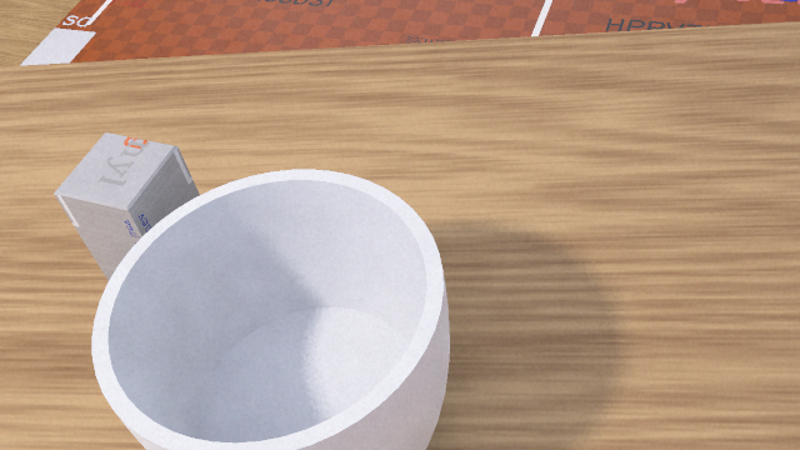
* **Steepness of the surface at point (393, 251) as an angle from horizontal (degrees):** 86 deg
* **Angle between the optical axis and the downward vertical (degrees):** 43 deg
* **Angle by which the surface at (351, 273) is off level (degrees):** 79 deg
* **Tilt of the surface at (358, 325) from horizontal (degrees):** 0 deg
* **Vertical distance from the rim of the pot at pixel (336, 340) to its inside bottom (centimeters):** 6.1 cm
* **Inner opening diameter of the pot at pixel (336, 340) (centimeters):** 9.7 cm
